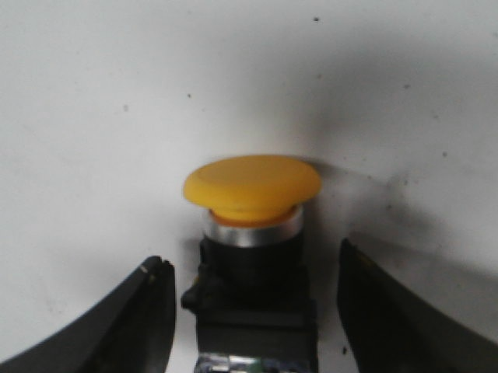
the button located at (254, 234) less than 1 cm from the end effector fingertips no
